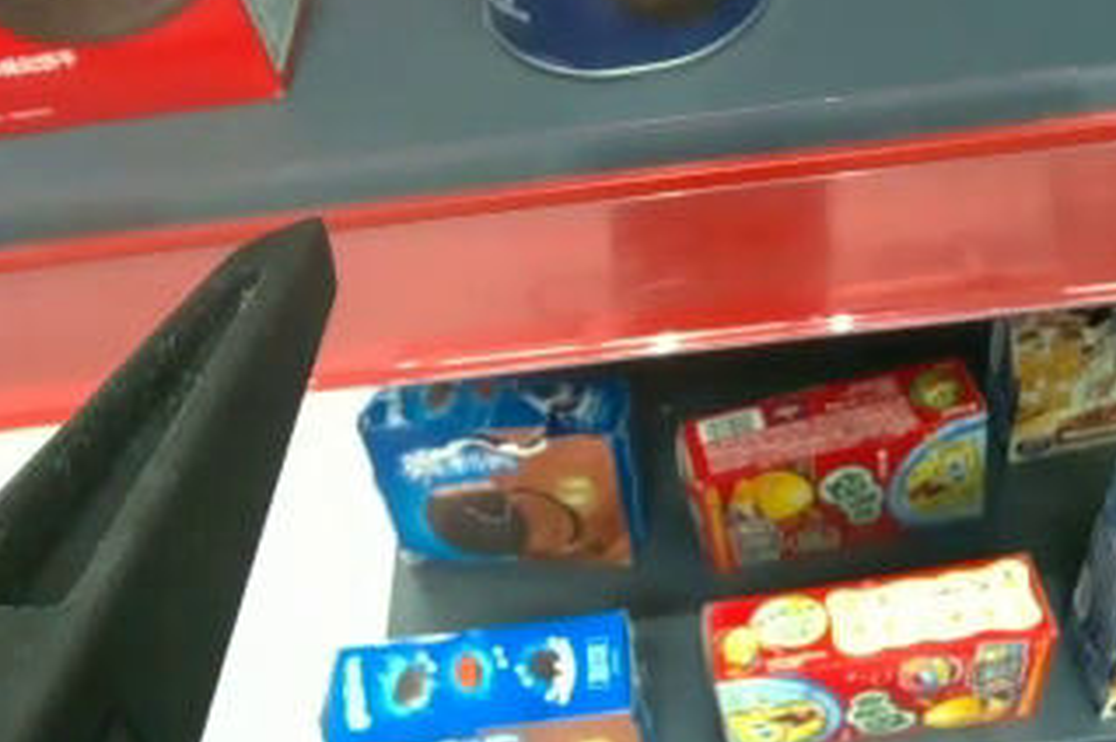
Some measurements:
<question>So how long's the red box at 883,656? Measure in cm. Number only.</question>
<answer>13.2</answer>
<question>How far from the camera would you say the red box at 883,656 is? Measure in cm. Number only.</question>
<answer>43.5</answer>
